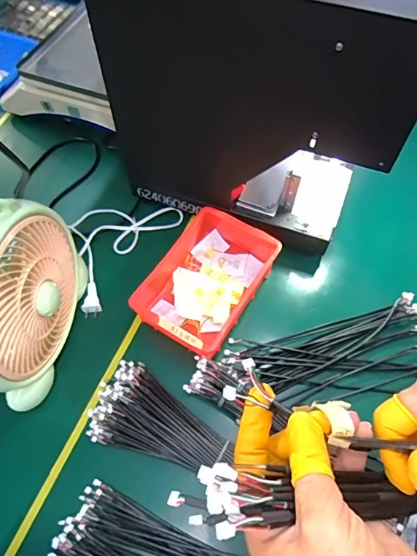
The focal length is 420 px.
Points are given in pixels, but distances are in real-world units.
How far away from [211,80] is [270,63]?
70 millimetres

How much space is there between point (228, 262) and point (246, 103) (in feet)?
0.795

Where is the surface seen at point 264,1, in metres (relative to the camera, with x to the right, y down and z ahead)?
(0.048, -0.232, 0.354)

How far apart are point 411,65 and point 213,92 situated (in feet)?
0.646

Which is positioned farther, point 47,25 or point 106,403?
point 47,25

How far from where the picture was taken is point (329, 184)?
1.953ft

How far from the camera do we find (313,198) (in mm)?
609

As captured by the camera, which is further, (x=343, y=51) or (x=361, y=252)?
(x=361, y=252)

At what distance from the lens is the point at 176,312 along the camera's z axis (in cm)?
58.9

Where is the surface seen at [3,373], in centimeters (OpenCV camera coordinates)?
(-21.2, 9.8, 43.5)

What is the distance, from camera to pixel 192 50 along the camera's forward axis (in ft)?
1.400

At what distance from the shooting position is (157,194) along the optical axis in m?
0.660

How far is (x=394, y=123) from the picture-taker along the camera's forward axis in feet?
1.347

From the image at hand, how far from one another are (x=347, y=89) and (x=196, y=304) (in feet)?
1.074

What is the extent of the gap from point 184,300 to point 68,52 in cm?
46.1

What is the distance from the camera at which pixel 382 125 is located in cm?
41.5

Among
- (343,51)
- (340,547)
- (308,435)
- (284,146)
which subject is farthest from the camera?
(284,146)

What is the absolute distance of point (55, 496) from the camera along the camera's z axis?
48.3 centimetres

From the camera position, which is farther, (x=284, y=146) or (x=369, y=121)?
(x=284, y=146)

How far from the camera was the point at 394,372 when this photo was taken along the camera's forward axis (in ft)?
1.840

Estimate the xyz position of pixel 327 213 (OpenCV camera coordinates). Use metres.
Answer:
(0.173, -0.094, 0.610)

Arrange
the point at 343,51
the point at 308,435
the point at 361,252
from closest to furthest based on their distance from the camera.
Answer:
1. the point at 308,435
2. the point at 343,51
3. the point at 361,252

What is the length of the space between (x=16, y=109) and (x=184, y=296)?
1.638 feet
